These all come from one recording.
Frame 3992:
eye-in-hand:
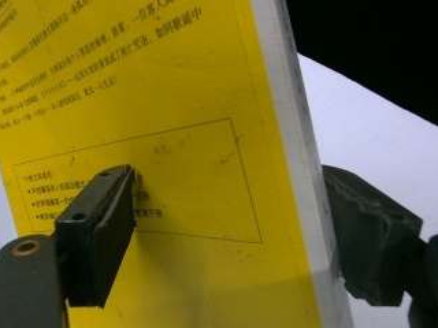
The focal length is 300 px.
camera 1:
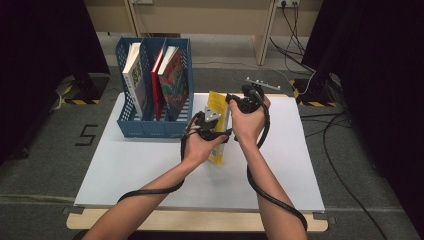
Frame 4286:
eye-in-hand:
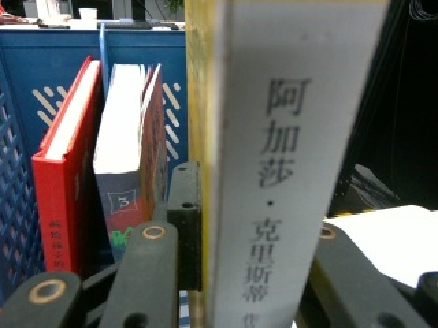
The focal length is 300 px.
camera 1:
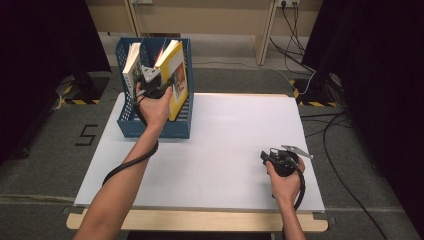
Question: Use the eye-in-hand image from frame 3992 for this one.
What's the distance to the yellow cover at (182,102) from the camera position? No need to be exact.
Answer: About 3 inches

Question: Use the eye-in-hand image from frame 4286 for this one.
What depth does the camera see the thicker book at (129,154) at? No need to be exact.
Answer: About 5 inches

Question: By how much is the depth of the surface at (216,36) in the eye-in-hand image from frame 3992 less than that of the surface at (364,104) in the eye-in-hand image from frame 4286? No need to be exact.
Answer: 50 inches

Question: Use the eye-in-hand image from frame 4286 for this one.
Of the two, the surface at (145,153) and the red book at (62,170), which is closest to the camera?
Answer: The red book at (62,170)

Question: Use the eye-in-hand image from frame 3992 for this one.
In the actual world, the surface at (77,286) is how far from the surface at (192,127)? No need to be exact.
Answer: About 2 inches

